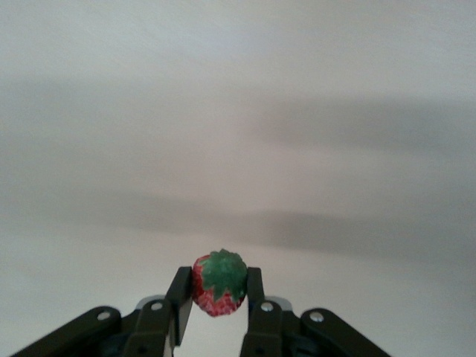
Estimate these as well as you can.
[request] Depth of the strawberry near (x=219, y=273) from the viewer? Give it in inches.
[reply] 5.5 in.
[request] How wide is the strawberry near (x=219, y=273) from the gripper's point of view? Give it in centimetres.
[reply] 2.6 cm.
